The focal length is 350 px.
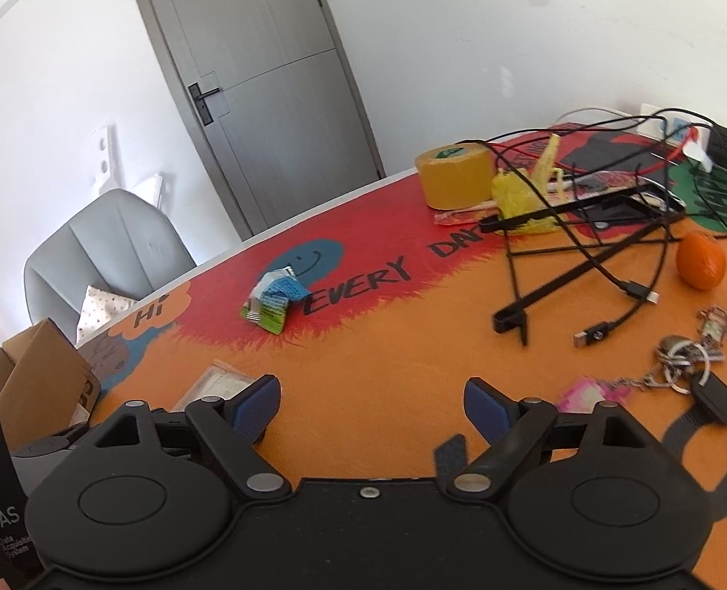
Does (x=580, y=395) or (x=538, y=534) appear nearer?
(x=538, y=534)

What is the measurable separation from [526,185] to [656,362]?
0.17 meters

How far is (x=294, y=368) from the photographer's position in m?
0.23

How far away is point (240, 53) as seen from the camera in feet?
4.21

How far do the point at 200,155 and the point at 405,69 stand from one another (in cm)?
102.4

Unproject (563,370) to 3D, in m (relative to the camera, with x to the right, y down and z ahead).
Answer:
(0.105, 0.040, 0.162)

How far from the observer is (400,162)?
1.52 m

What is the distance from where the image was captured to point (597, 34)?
0.34m

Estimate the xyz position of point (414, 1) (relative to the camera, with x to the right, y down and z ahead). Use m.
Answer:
(0.139, -0.824, 0.727)

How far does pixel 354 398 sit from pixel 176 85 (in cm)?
170.8

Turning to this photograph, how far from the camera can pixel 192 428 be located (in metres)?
0.08

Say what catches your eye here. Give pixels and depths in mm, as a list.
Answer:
- grey chair (108, 248): 714 mm
- yellow tape roll (454, 178): 307 mm
- cracker packet (217, 386): 235 mm

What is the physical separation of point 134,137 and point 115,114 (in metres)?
0.16

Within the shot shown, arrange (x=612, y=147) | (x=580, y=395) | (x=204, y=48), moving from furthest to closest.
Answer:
(x=204, y=48) → (x=612, y=147) → (x=580, y=395)

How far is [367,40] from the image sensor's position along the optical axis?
1.14 m

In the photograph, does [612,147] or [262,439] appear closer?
[262,439]

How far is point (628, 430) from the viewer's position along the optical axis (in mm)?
66

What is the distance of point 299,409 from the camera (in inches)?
7.87
